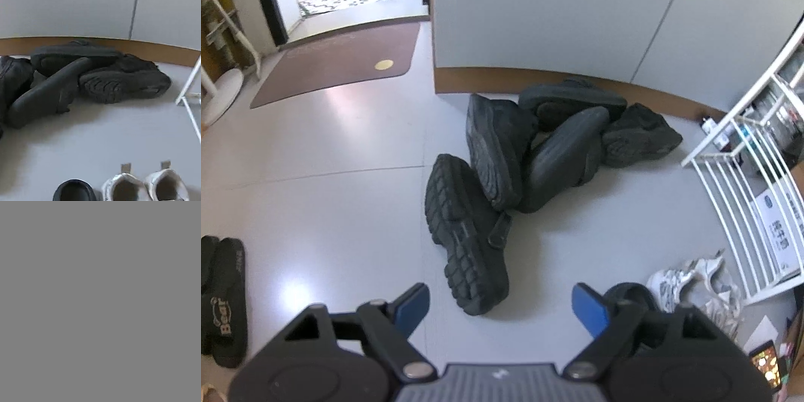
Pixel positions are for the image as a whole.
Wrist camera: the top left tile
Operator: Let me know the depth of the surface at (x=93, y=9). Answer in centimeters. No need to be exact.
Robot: Around 73 cm.
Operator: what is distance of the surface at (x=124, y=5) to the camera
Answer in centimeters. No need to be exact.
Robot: Around 72 cm.
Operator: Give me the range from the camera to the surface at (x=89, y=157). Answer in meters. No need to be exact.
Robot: Around 0.61 m.
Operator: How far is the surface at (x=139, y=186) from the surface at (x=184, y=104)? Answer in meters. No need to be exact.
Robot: Around 0.39 m.
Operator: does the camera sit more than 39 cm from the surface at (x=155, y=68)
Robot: Yep.
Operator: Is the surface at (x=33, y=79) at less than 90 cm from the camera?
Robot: Yep.
